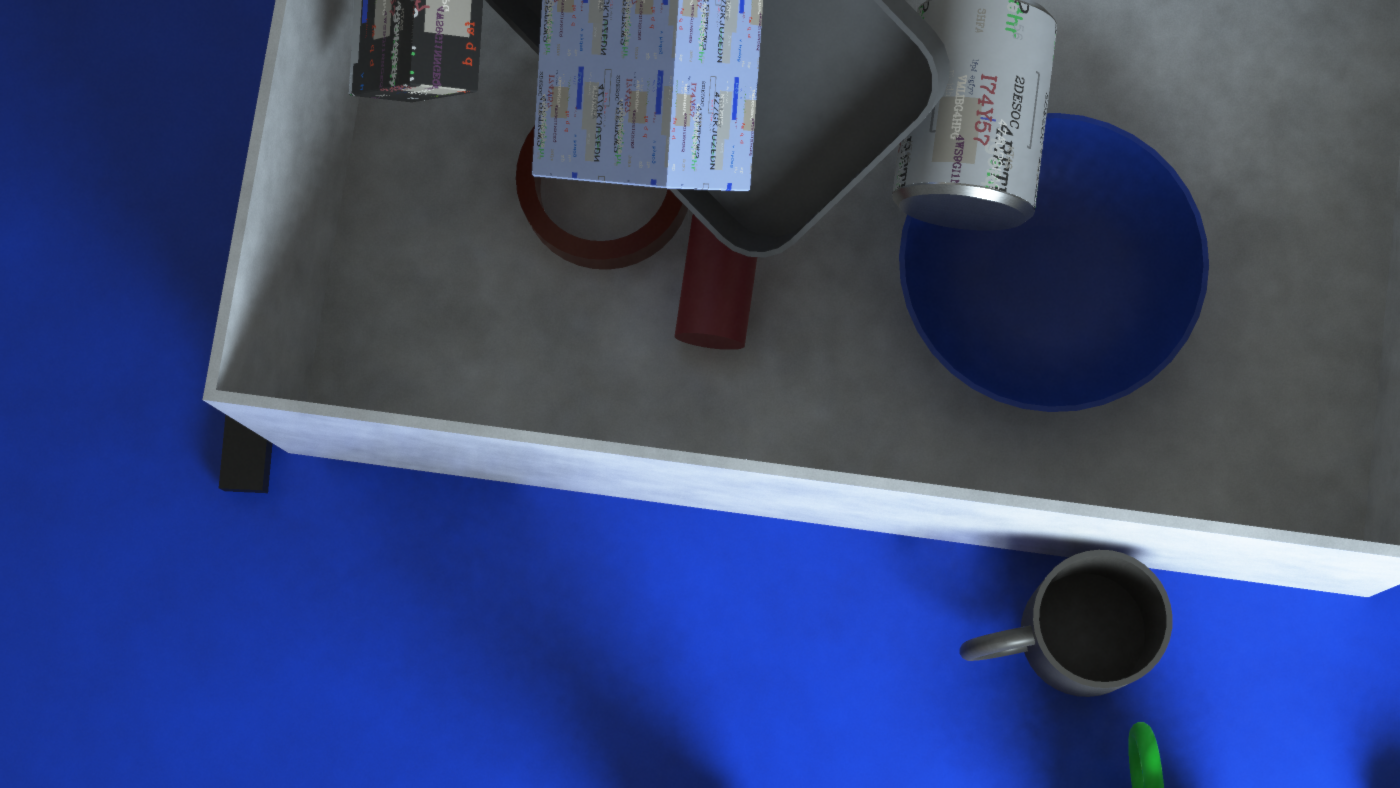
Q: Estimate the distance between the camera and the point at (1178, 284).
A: 1.22 m
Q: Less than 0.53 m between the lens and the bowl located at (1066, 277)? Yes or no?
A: no
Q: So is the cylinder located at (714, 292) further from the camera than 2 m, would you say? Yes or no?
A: no
